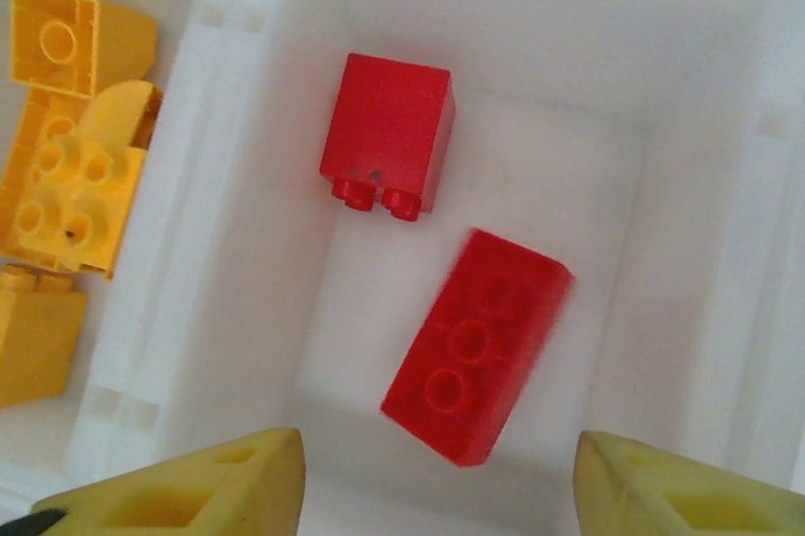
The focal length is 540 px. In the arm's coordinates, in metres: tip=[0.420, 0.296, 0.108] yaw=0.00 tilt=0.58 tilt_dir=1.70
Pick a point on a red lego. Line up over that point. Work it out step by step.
Red lego: pixel (470, 359)
Spot straight below the gripper: (453, 413)
Error right in the image ≈ 0.004 m
Error up in the image ≈ 0.014 m
Image right, in the arm's axes = (cos(yaw), sin(yaw)) = (cos(0.00), sin(0.00)) = (1.000, 0.000)
Image up, in the arm's axes = (-sin(yaw), cos(yaw)) = (0.000, 1.000)
Move = error right * image right + error up * image up = 0.004 * (1.000, 0.000) + 0.014 * (0.000, 1.000) = (0.004, 0.014) m
Target = tip + move = (0.420, 0.296) + (0.004, 0.014) = (0.424, 0.310) m
Length of the move = sqrt(0.004^2 + 0.014^2) = 0.015 m
Lined up before the move (within 0.02 m)? 0.015 < 0.02, so yes
